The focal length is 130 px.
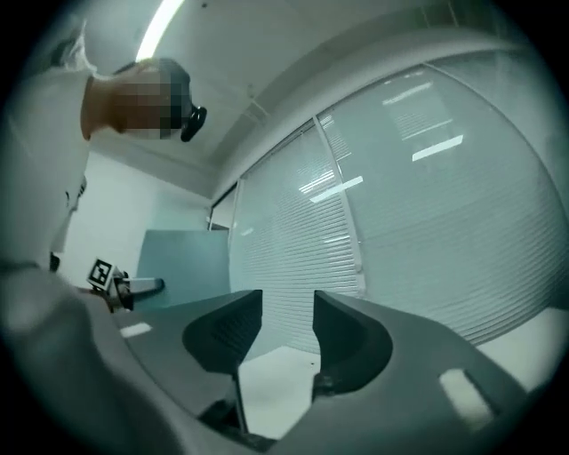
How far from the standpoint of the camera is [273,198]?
0.993 m

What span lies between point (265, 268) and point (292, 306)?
0.964ft

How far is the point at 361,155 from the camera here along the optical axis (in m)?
0.583

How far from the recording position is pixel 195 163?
2.130 metres

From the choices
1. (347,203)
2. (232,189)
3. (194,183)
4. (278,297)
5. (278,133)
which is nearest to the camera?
(347,203)

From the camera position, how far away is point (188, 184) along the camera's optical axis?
1.993 metres

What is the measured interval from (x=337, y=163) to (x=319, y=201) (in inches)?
9.43

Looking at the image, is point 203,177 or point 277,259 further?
point 203,177

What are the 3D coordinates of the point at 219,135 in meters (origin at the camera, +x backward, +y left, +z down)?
(-1.799, 1.073, -1.452)

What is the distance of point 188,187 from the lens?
1966 mm

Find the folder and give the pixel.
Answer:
(182, 262)

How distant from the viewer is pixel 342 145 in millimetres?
675

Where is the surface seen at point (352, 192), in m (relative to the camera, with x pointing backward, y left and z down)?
(-0.579, -0.310, -0.154)

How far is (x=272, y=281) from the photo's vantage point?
761mm

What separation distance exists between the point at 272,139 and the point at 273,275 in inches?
50.42

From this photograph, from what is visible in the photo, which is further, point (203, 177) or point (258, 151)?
point (203, 177)

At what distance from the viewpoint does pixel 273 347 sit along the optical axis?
23.62 inches

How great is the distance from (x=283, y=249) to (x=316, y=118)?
102.0cm
